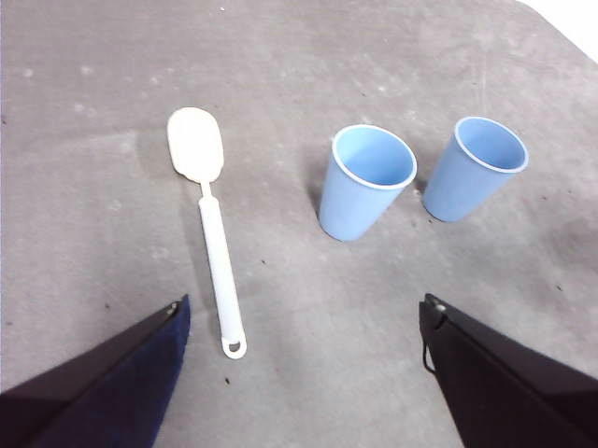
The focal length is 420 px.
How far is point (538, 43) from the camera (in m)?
0.867
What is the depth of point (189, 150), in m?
0.439
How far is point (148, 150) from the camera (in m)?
0.479
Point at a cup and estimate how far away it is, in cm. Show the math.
Pixel: (372, 165)
Opposite edges: (318, 218), (393, 135)
Size in the image = sqrt((393 - 318)^2 + (218 - 135)^2) = 112 px
True size ≈ 11.7 cm
Depth = focal length * true size / size in the image = 420 * 11.7 / 112 = 43.9 cm
